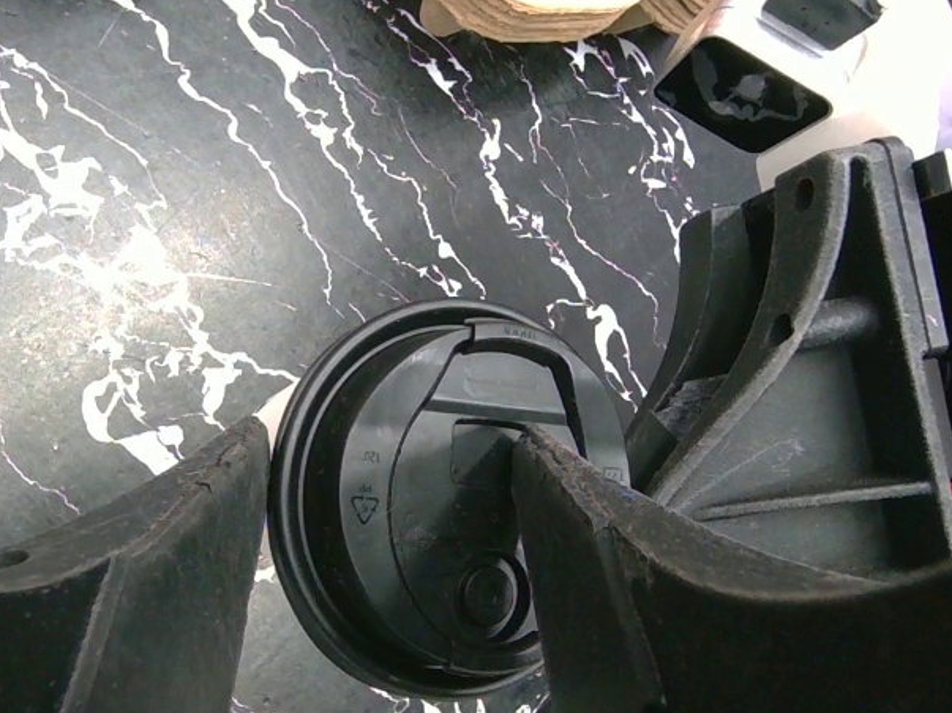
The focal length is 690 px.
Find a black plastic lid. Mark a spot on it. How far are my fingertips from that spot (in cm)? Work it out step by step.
Where the fingertips would meet: pixel (388, 438), depth ≈ 14.9 cm
Black plastic lid: pixel (419, 398), depth ≈ 13.8 cm
Forward = object depth - fingertip depth = 13.8 - 14.9 = -1.1 cm
Right of the fingertips ≈ 0.6 cm
Down from the fingertips ≈ -0.9 cm
Straight-line distance = √(forward² + right² + down²) = √((-1.1)² + 0.6² + (-0.9)²) = 1.5 cm
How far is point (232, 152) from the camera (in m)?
0.257
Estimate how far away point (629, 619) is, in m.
0.074
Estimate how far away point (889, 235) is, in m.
0.145
